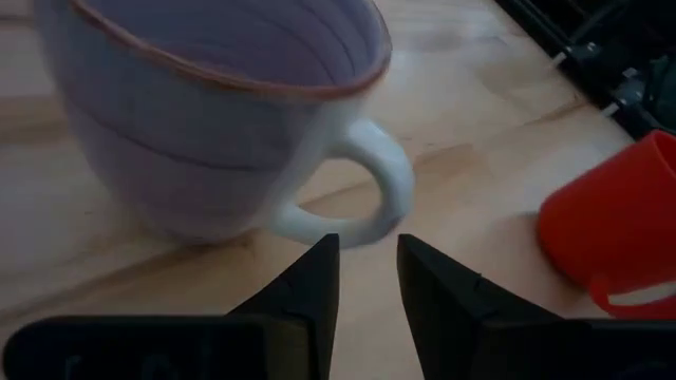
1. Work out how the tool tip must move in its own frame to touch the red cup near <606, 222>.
0.155 m right, then 0.033 m down, then 0.095 m forward.
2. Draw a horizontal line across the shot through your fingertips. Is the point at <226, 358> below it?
Yes.
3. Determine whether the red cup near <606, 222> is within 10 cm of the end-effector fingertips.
No.
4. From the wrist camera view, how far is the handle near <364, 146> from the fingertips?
0.034 m.
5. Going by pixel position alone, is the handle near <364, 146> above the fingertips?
Yes.
